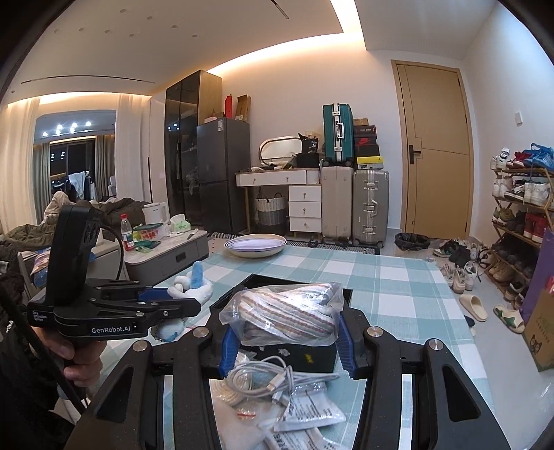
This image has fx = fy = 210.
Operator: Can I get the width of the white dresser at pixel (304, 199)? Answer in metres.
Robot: 0.337 metres
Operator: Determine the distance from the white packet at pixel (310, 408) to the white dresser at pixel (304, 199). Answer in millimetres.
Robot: 2030 millimetres
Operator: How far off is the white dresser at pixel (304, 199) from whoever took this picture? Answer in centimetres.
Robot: 210.9 centimetres
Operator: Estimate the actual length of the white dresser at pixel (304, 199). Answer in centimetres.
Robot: 47.4 centimetres
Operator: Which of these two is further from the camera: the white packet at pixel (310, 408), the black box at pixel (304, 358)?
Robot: the black box
